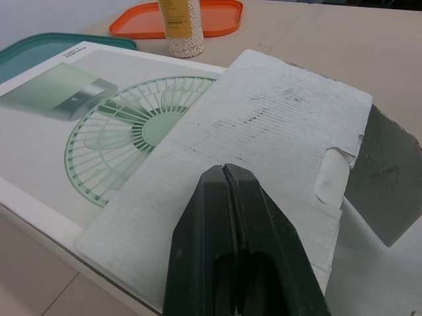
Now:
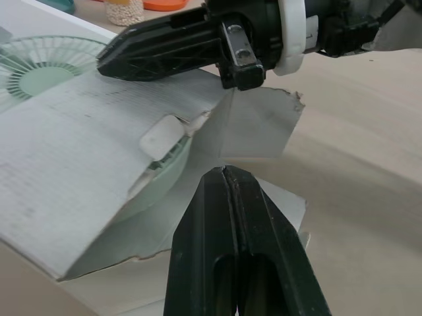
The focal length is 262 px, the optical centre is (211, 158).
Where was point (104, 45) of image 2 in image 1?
[209, 80]
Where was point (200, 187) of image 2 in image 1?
on the gripper
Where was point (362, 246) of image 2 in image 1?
out of view
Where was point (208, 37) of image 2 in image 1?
moved
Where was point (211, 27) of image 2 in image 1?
moved
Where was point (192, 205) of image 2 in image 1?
on the gripper
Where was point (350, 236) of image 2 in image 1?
out of view
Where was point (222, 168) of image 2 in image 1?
on the gripper
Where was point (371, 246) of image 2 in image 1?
out of view
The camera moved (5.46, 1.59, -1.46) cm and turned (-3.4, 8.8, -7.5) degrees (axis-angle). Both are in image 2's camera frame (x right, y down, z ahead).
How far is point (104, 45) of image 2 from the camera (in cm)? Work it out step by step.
Match in image 1: (209, 80)
Lens distortion: small
Corrected for the turn = (209, 80) rotated by (3.4, -8.8, 7.5) degrees = (180, 60)
Disparity in x = 180 − 104 = 76 px
Pixels from centre = 180 − 211 = -31 px
Depth = (focal length × move right − pixels from centre × move ahead) / disparity = (262 × 5.46 − (-31) × (-1.46)) / 76 = (1430.52 − 45.26) / 76 = 1385.26 / 76 = 18.2 cm
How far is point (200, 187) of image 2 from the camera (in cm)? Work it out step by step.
Match in image 1: it moves with the camera, so can't triangulate
Depth by eye ≈ 7.8 cm
